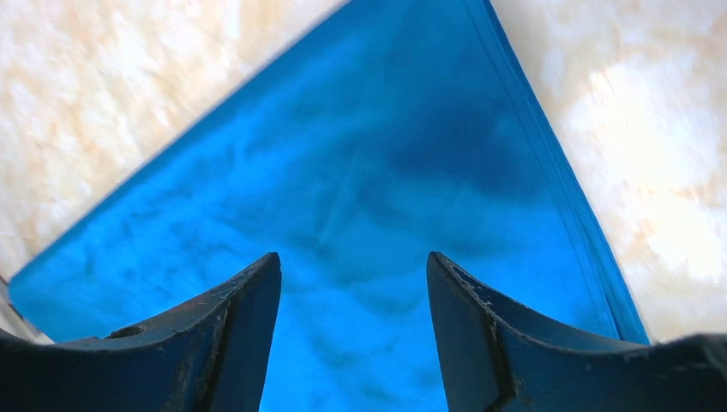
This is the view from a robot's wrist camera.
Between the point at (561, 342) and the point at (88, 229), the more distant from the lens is the point at (88, 229).
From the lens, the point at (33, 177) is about 32.3 centimeters away.
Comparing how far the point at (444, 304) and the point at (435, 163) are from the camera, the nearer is the point at (444, 304).
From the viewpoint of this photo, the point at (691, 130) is 13.4 centimeters away.
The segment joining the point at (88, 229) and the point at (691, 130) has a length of 39.3 centimeters.
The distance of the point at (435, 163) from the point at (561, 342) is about 12.0 centimeters.
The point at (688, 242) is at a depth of 14.4 centimeters.
